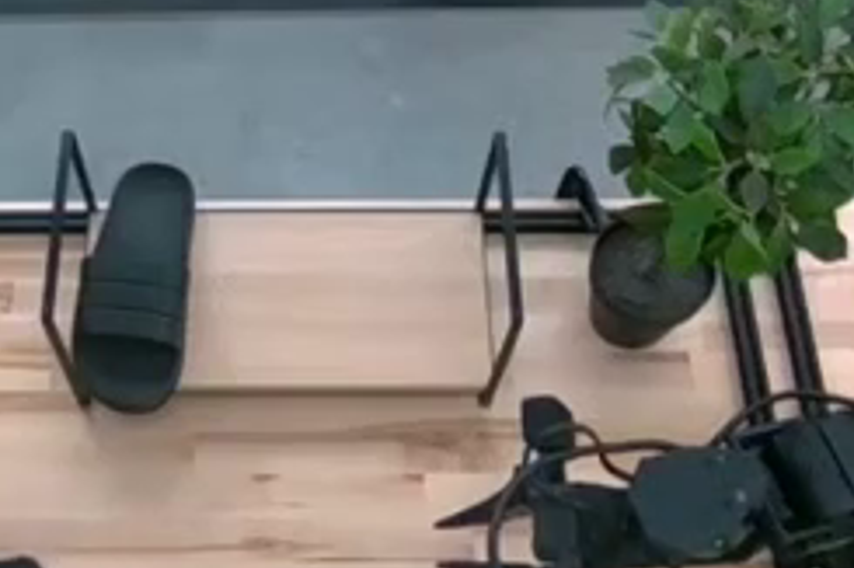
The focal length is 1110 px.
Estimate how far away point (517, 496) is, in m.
0.749
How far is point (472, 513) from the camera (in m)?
0.777
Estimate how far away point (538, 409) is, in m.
0.755
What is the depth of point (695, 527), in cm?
63.0
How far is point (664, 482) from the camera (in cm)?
64.4
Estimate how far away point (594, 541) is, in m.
0.690
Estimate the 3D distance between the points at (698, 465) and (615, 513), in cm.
9.0
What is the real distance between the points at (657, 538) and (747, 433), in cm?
8.6
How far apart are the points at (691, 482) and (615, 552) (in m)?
0.090
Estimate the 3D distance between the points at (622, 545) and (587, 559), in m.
0.047
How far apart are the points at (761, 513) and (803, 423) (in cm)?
8.0
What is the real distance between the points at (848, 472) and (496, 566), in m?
0.228
